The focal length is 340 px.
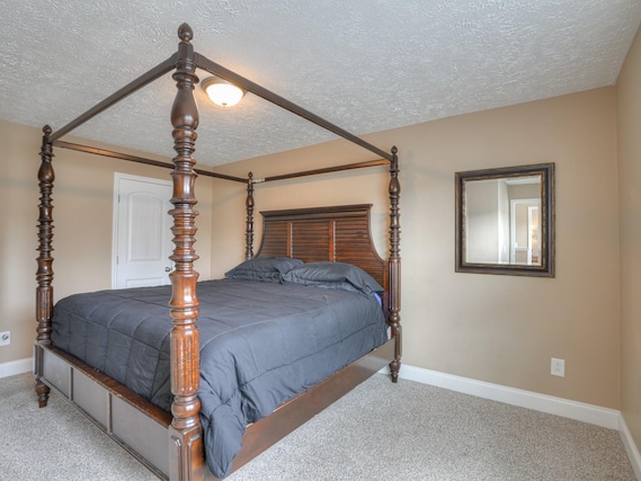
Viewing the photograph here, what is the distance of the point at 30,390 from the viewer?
2683mm

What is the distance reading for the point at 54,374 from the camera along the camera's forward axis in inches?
87.0

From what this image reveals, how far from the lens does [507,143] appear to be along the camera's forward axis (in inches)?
110

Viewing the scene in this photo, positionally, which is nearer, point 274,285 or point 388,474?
point 388,474

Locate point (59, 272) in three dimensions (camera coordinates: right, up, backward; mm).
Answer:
(-2697, -325, -3346)

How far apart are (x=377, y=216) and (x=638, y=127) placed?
1.93 m

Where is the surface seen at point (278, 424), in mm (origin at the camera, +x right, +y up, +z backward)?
(-217, -939, -1715)

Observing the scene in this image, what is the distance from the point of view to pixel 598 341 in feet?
8.08

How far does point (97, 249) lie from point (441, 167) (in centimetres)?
370

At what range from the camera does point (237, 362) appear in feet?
5.06

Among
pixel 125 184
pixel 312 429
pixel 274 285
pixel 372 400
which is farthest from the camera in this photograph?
pixel 125 184

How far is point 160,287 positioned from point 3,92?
6.19ft

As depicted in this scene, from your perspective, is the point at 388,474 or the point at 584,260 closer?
the point at 388,474

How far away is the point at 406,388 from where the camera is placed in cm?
297

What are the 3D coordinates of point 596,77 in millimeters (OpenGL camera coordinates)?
(1831, 1089, -2336)

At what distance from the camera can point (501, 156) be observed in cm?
282

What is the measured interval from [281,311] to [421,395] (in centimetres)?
156

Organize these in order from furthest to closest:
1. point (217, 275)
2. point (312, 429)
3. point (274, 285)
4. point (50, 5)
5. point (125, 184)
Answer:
point (217, 275) > point (125, 184) > point (274, 285) > point (312, 429) > point (50, 5)

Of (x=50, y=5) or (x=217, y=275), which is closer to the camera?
(x=50, y=5)

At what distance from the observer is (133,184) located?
13.0ft

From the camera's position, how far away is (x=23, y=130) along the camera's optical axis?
10.2 ft

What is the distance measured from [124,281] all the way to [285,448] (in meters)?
2.93

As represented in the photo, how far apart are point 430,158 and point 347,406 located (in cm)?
224
